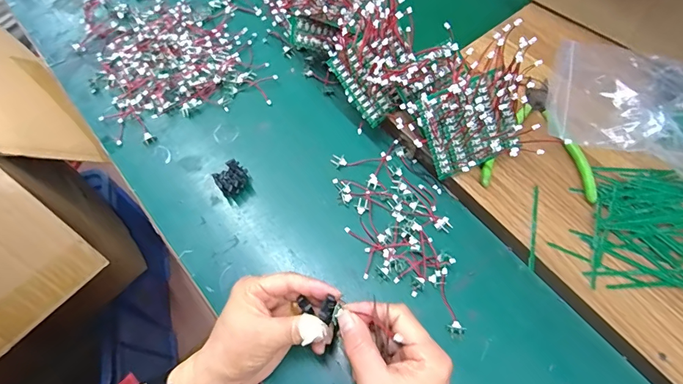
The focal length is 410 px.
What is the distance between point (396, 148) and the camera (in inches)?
17.85

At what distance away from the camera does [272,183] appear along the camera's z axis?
0.45 metres

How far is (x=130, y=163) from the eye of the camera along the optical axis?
469mm

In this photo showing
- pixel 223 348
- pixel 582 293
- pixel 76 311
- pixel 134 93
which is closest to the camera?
pixel 223 348

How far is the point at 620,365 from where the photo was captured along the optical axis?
35.3 cm

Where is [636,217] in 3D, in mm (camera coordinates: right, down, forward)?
(269, 23, 375)

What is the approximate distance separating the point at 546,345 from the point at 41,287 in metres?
0.56

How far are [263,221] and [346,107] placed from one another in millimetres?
167

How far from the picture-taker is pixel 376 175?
17.25 inches

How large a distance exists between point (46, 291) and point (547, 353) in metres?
0.55

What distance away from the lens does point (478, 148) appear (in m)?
0.40

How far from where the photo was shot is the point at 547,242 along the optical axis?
1.229 feet

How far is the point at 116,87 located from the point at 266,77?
0.18 meters

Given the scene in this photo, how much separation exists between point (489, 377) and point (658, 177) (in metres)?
0.25

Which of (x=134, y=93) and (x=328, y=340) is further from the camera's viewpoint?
(x=134, y=93)

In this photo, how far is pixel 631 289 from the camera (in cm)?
35.5

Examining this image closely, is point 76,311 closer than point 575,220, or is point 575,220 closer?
point 575,220

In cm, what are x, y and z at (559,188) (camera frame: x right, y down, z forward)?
(21.3, -0.4, 39.9)

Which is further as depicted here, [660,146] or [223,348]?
[660,146]

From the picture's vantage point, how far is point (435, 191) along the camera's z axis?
429 millimetres

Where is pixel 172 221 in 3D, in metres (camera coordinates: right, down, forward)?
(-0.175, 0.031, 0.426)

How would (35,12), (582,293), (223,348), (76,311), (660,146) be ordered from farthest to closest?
(76,311), (35,12), (660,146), (582,293), (223,348)

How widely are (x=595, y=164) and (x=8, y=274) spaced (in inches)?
25.54
